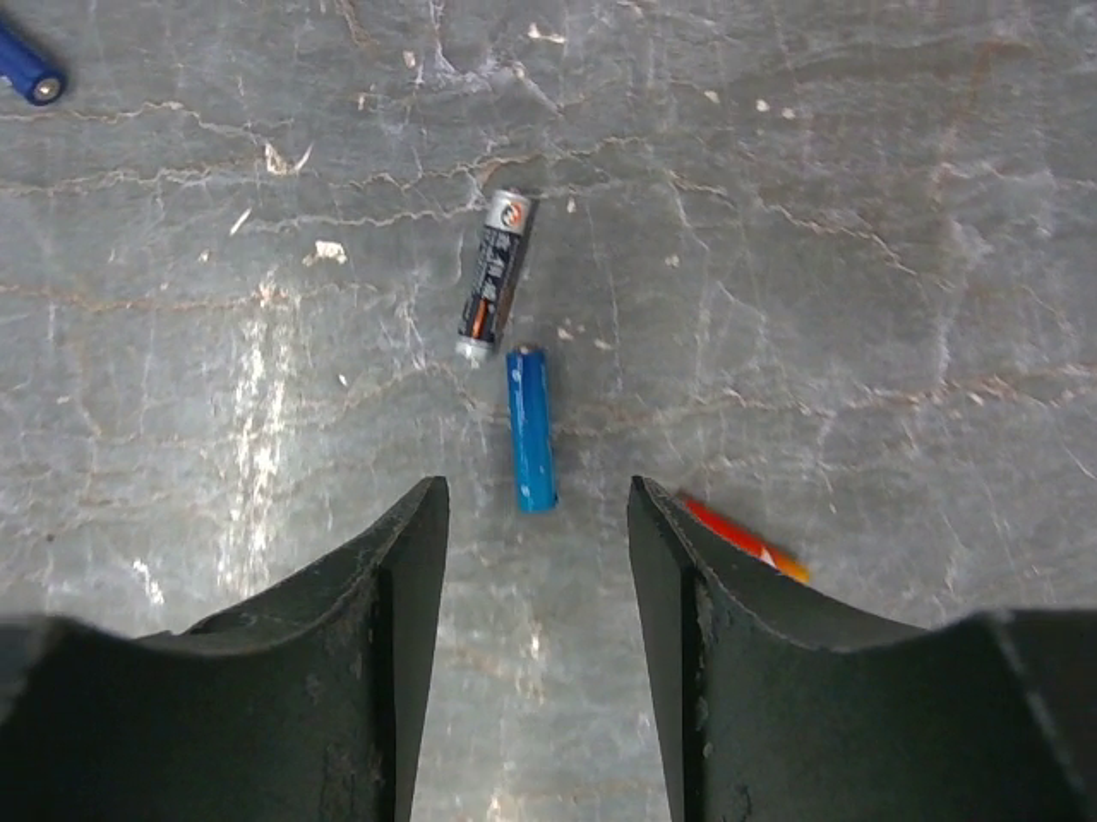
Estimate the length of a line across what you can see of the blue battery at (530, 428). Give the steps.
Real span: about 4.3 cm
Edge pixels: (524, 348), (538, 511)
Apparent span = sqrt((538 - 524)^2 + (511 - 348)^2) = 164 px
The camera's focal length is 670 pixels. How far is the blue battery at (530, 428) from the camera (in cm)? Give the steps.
Distance from the camera = focal length * real span / apparent span = 670 * 4.3 / 164 = 17.6 cm
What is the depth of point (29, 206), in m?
0.165
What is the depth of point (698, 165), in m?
0.173
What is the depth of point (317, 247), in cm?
17.1
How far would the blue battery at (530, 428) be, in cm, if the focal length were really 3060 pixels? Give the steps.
Distance from the camera = focal length * real span / apparent span = 3060 * 4.3 / 164 = 80.2 cm
